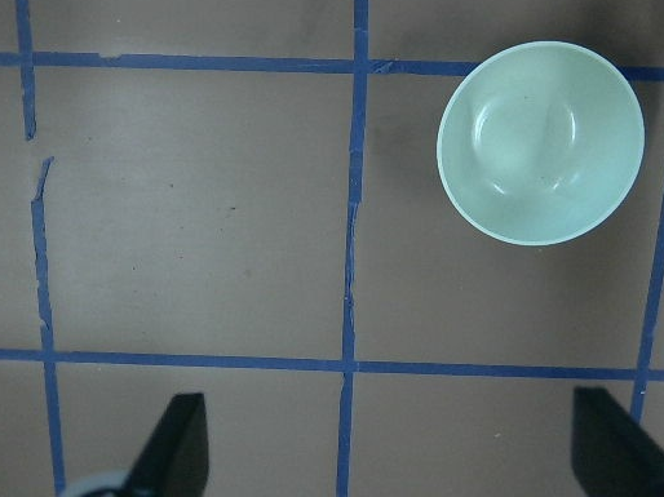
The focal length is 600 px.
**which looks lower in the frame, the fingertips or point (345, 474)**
Point (345, 474).

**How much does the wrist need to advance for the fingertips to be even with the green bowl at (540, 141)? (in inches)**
About 11.4 inches.

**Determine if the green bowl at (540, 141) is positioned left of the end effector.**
No.

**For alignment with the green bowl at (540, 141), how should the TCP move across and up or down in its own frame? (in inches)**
Right by 5.2 inches; up by 2.5 inches.

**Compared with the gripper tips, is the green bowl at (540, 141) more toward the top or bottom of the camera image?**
Top.

